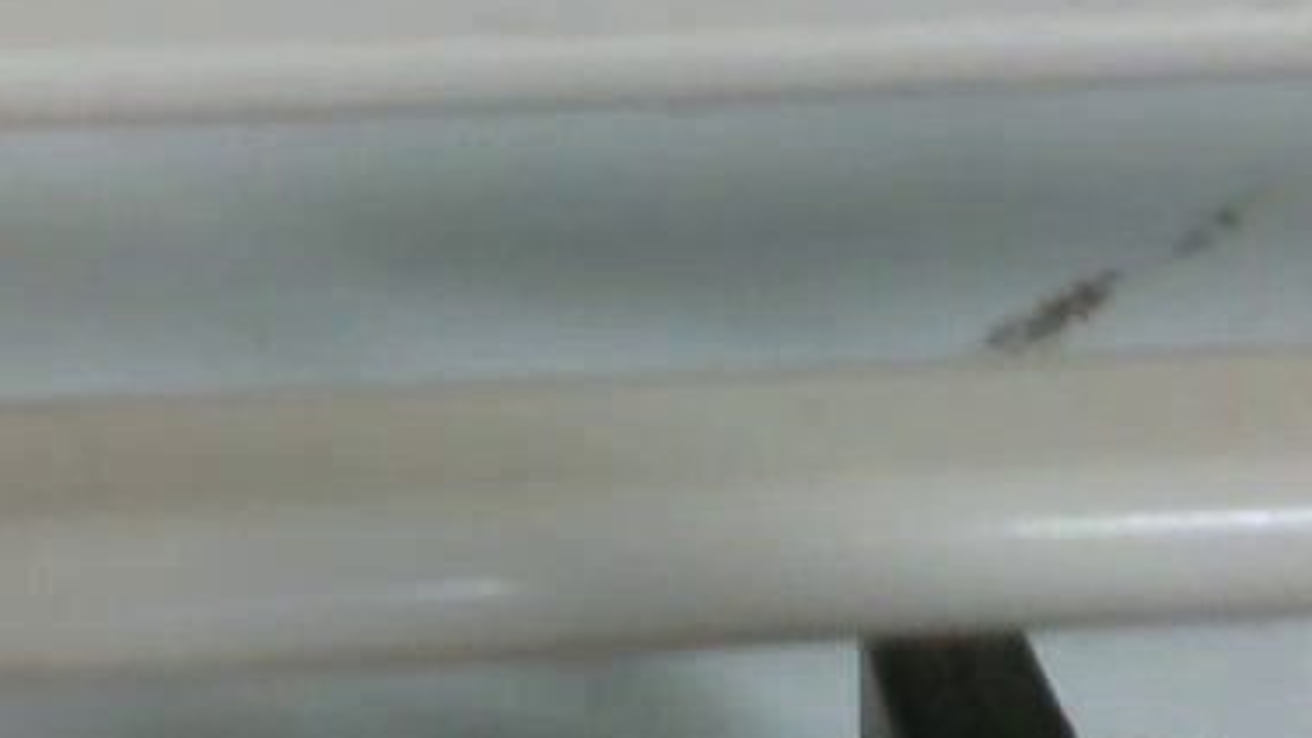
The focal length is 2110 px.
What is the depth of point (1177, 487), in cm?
13.4
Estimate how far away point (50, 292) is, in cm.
27.3
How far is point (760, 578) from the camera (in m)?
0.14
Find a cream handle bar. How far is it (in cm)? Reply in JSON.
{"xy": [547, 561], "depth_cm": 13.4}
